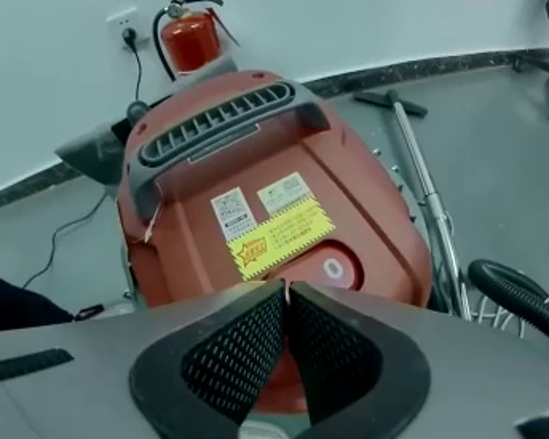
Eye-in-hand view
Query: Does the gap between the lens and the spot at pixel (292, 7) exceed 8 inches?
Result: Yes.
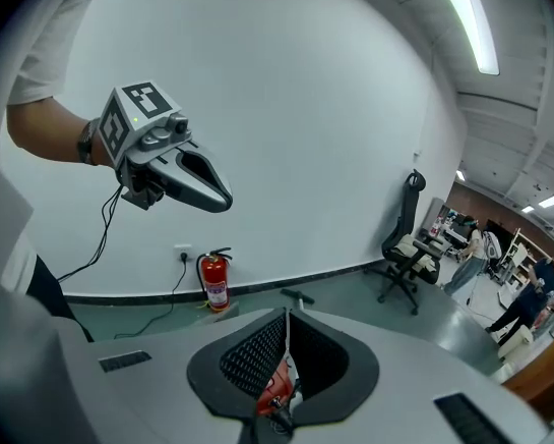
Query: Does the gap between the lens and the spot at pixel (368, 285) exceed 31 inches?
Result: Yes.
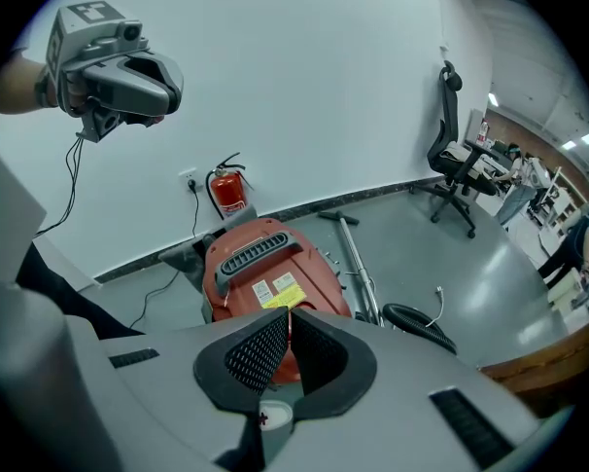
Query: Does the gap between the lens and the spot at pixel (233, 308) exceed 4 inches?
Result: Yes.
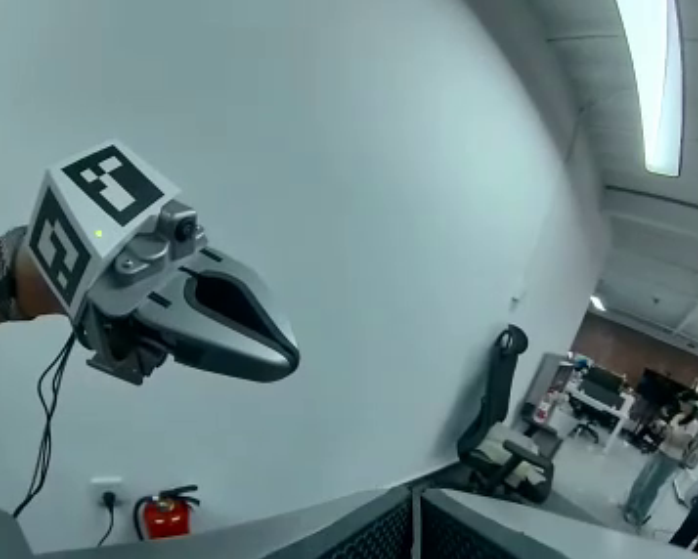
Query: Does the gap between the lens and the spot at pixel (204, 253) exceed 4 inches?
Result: Yes.
